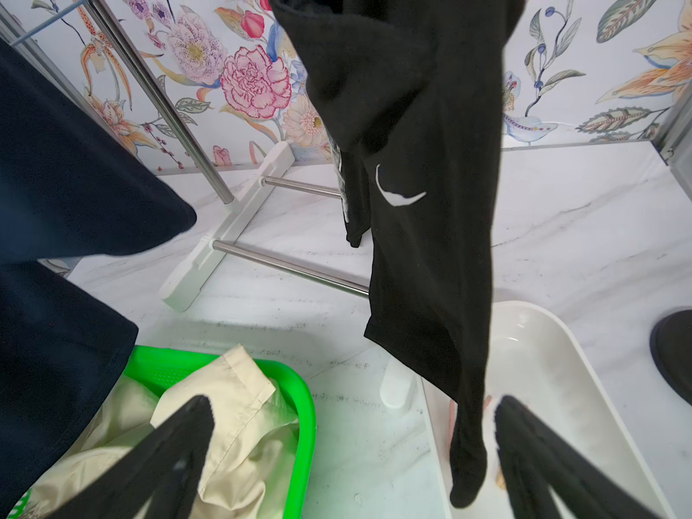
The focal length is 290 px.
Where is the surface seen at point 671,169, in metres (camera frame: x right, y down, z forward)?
(0.569, -0.146, 0.491)

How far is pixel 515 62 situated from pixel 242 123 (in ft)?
1.807

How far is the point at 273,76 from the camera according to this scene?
56.3 centimetres

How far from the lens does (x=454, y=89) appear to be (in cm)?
7.0

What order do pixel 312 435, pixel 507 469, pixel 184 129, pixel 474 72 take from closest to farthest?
1. pixel 474 72
2. pixel 507 469
3. pixel 312 435
4. pixel 184 129

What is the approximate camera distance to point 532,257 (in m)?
0.419

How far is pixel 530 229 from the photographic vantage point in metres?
0.444

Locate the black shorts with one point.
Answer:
[418,180]

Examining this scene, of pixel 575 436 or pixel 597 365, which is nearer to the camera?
pixel 575 436

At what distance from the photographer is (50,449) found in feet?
0.907

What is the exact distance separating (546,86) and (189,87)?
2.275 feet

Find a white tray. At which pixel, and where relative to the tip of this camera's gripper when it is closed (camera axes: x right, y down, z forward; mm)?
[574,382], offset (233, 71, 202)

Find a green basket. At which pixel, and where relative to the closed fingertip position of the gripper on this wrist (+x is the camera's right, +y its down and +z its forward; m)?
(307, 404), offset (-0.039, 0.081, 0.184)

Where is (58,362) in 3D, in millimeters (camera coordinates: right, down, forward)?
(-275, 92, 286)

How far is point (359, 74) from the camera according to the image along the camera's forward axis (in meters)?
0.096

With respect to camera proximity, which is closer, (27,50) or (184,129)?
(184,129)

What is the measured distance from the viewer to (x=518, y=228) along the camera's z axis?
0.450 m

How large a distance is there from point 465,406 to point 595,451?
0.828 ft

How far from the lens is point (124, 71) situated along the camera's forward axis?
600 millimetres

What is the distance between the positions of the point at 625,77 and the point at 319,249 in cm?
57.2
